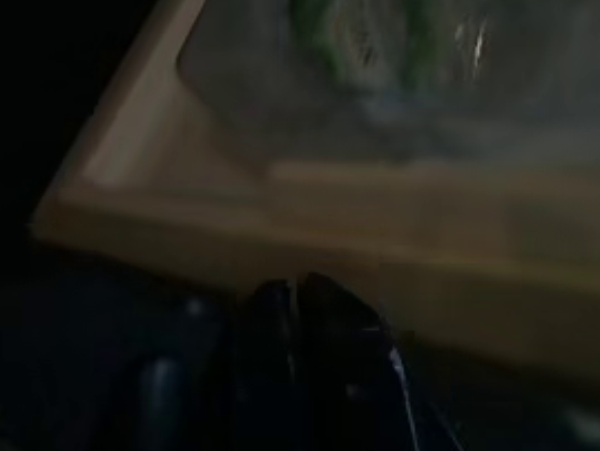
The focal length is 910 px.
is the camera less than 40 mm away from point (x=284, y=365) no
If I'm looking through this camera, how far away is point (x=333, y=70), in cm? 31.7
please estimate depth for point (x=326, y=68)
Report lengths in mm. 319
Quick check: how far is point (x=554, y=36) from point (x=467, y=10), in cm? 3.3
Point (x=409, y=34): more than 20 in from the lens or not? no
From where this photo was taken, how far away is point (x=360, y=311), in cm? 9.0
